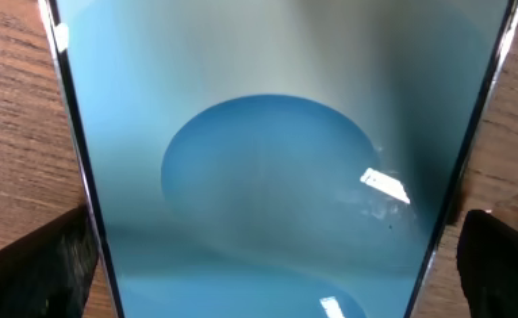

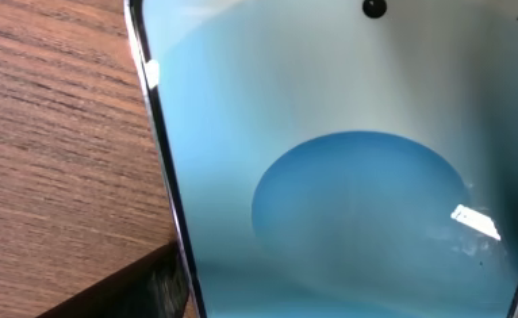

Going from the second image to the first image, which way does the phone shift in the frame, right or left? left
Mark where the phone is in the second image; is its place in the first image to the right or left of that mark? left
